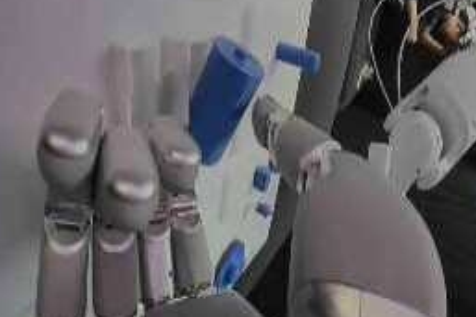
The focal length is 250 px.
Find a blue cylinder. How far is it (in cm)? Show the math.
Position in the image: (223, 95)
Edge pixels: (193, 90), (243, 115)
Size in the image = sqrt((243 - 193)^2 + (115 - 90)^2) = 56 px
Real size ≈ 3.4 cm
Distance from the camera = focal length * real size / size in the image = 250 * 3.4 / 56 = 15.2 cm
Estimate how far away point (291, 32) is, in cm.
26.5
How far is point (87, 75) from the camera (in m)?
0.11
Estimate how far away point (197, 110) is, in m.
0.16
